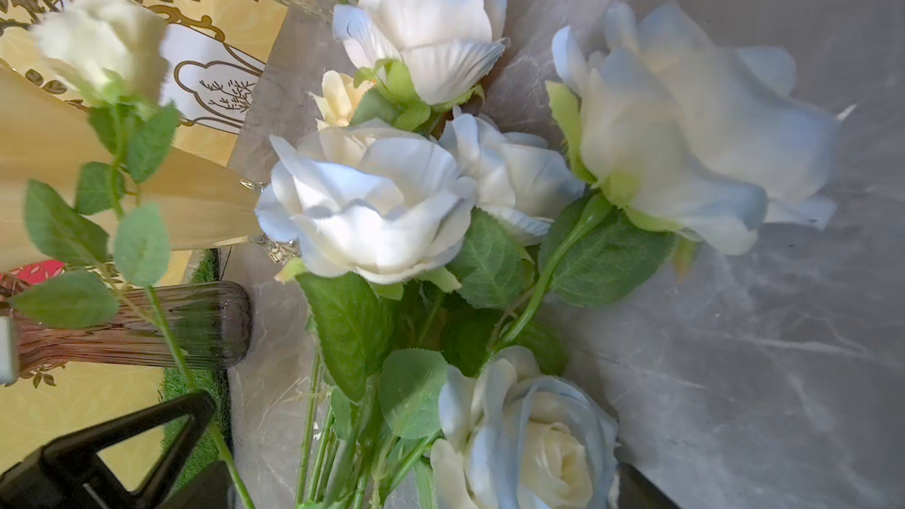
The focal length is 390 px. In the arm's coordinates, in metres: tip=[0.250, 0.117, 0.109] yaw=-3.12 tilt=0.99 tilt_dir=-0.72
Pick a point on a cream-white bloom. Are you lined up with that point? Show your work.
Cream-white bloom: pixel (426, 18)
Going straight down, the gripper lands at: (529, 442)
Offset right in the picture ≈ -0.038 m
Offset up in the picture ≈ 0.156 m
Picture right, in the arm's axes = (cos(yaw), sin(yaw)) = (cos(-3.12), sin(-3.12)) = (-1.000, -0.022)
Picture up, in the arm's axes = (-sin(yaw), cos(yaw)) = (0.022, -1.000)
Move = offset right × picture right + offset up × picture up = -0.038 × (-1.000, -0.022) + 0.156 × (0.022, -1.000) = (0.041, -0.155) m
Target = tip + move = (0.250, 0.117) + (0.041, -0.155) = (0.291, -0.038) m
Distance to move = √(0.041² + (-0.155)²) = 0.160 m
Lined up (within 0.02 m)? 0.160 ≥ 0.02, so no
